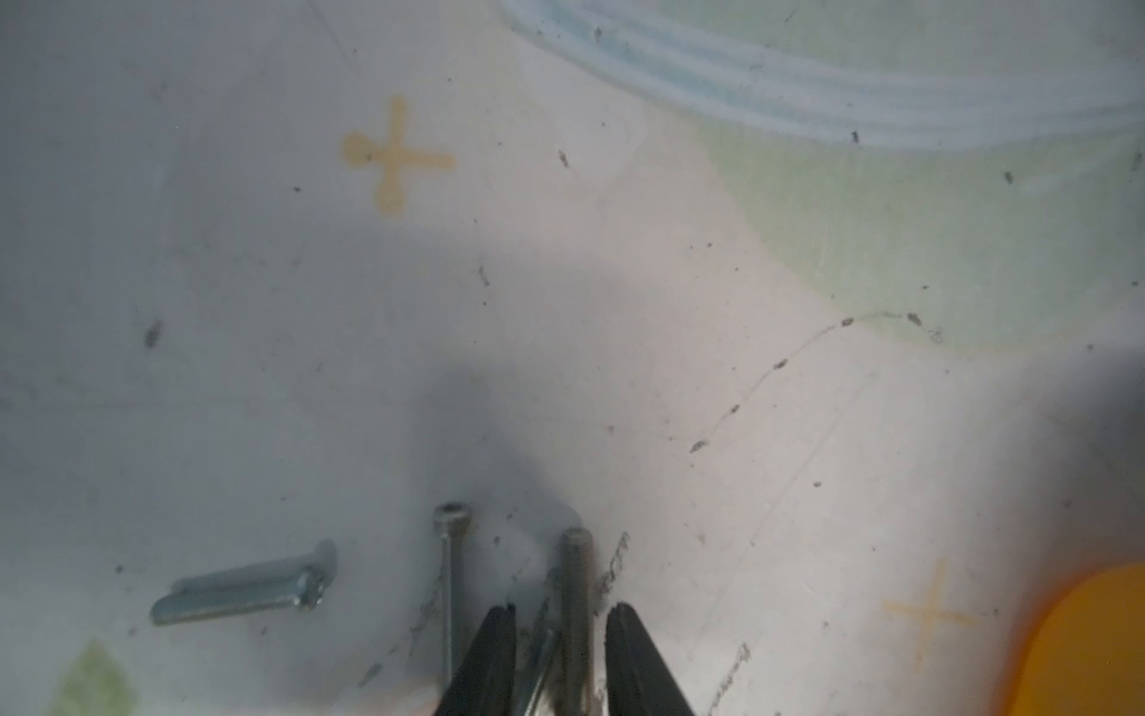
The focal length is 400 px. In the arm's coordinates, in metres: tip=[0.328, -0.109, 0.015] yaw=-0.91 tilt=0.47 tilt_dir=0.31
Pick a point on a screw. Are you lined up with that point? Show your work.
Screw: at (575, 589)
Going straight down, the gripper lands at: (558, 602)
Offset right in the picture ≈ 0.005 m
Offset up in the picture ≈ 0.003 m
Picture right, in the arm's axes = (cos(yaw), sin(yaw)) = (cos(-0.91), sin(-0.91)) = (0.614, -0.790)
Picture up, in the arm's axes = (-sin(yaw), cos(yaw)) = (0.790, 0.614)
Move = offset right × picture right + offset up × picture up = 0.005 × (0.614, -0.790) + 0.003 × (0.790, 0.614) = (0.005, -0.002) m
Target = tip + move = (0.328, -0.109) + (0.005, -0.002) = (0.333, -0.111) m
Length of the move = √(0.005² + (-0.002)²) = 0.005 m
Lined up (within 0.02 m)? 0.005 < 0.02, so yes
